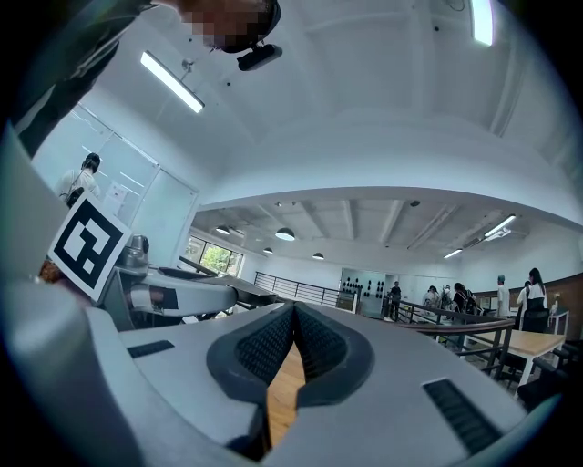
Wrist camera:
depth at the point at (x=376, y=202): 3.86 m.
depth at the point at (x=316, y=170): 1.60 m.
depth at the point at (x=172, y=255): 2.12 m.
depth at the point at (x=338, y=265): 6.79 m.
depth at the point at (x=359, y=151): 1.45 m.
